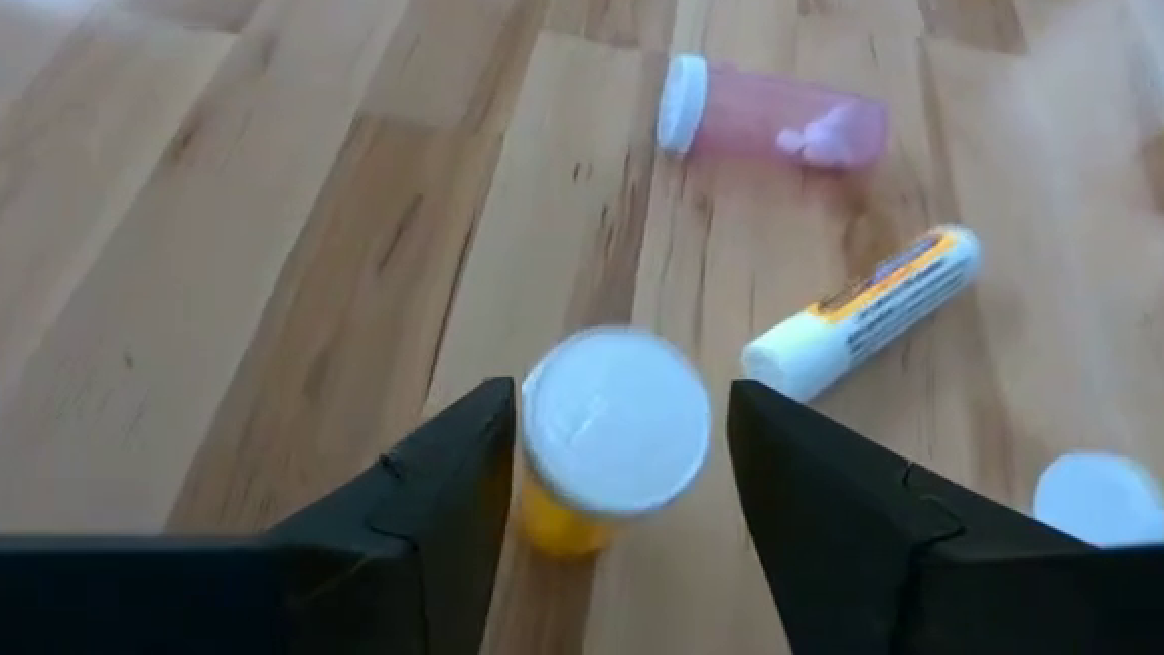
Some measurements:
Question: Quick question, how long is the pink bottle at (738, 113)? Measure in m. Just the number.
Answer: 0.070

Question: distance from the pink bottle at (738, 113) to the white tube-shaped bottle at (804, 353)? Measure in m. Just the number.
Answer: 0.079

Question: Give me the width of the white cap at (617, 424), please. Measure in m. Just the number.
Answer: 0.026

